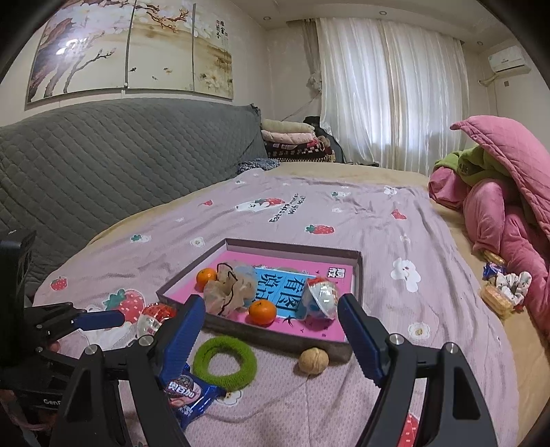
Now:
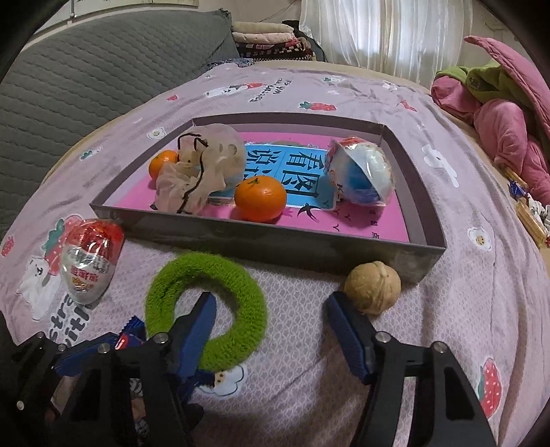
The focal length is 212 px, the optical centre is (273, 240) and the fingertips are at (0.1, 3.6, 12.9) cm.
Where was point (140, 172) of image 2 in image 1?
[189, 276]
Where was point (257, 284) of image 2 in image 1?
[254, 355]
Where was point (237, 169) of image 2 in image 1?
[251, 293]
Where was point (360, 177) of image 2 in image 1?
[315, 305]
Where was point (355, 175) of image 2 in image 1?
[313, 303]
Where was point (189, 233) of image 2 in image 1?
[222, 325]
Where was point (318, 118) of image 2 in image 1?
[313, 249]
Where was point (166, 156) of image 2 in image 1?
[208, 273]
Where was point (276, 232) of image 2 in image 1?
[268, 332]
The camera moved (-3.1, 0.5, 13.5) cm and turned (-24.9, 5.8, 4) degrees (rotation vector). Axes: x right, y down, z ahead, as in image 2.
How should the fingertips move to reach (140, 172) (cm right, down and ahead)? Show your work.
In image 1: (189, 276)
Lens distortion: too large to triangulate
Depth ≈ 21.5 cm
Right of the camera ≈ -16.5 cm
Down from the camera ≈ -8.5 cm
Offset = (right, down, depth) − fingertips = (-16.5, -8.5, 21.5) − (0.1, 3.6, 12.9) = (-16.6, -12.1, 8.6) cm
Between the fingers? no
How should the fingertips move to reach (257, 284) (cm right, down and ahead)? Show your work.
In image 1: (254, 355)
Lens distortion: too large to triangulate
Depth ≈ 11.5 cm
Right of the camera = (x − centre x) × depth ÷ focal length = (257 − 273) × 11.5 ÷ 212 = -0.9 cm
Down from the camera = (y − centre y) × depth ÷ focal length = (284 − 240) × 11.5 ÷ 212 = 2.4 cm
Offset = (right, down, depth) − fingertips = (-0.9, 2.4, 11.5) − (0.1, 3.6, 12.9) = (-1.0, -1.2, -1.4) cm
Between the fingers? maybe
